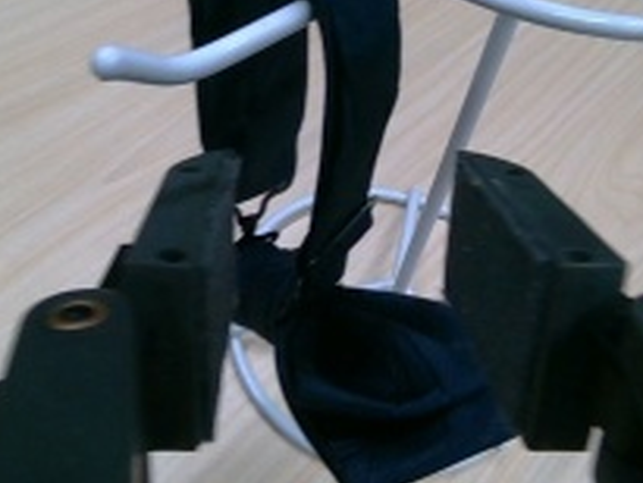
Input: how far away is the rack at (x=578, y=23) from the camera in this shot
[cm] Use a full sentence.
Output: Measured from the camera, the rack at (x=578, y=23) is 9.8cm away.
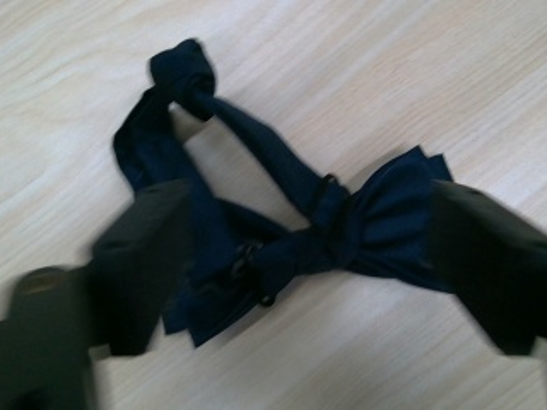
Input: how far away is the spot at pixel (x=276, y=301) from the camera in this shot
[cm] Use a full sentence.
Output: Measured from the camera, the spot at pixel (x=276, y=301) is 14.3cm away.
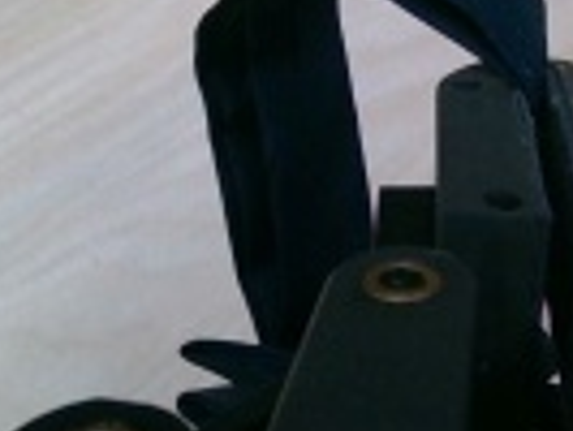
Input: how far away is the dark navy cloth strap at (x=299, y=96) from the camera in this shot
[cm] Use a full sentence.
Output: Measured from the camera, the dark navy cloth strap at (x=299, y=96) is 13.2cm away.
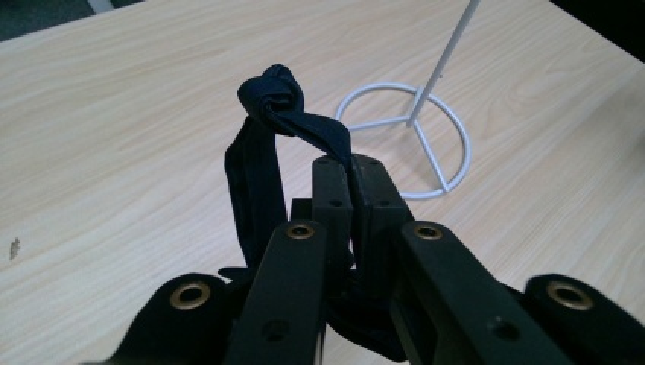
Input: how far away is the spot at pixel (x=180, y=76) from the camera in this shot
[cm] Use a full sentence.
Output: Measured from the camera, the spot at pixel (x=180, y=76) is 32.9cm away.
